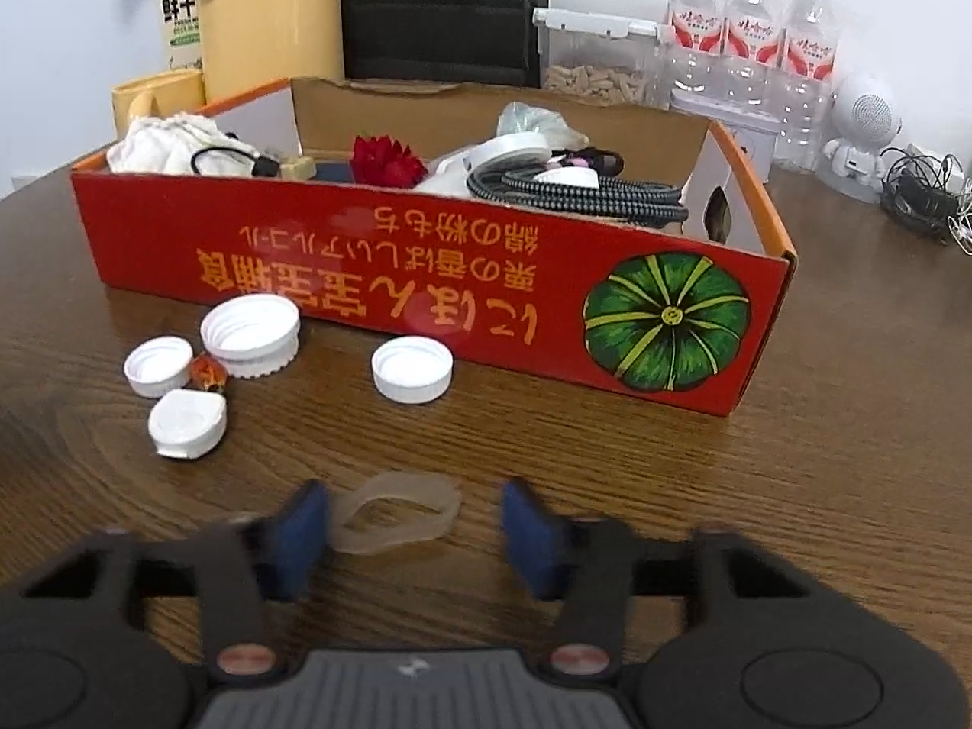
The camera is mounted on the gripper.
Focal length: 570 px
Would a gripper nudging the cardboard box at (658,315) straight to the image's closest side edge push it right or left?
Right
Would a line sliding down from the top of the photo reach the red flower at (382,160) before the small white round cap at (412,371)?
Yes
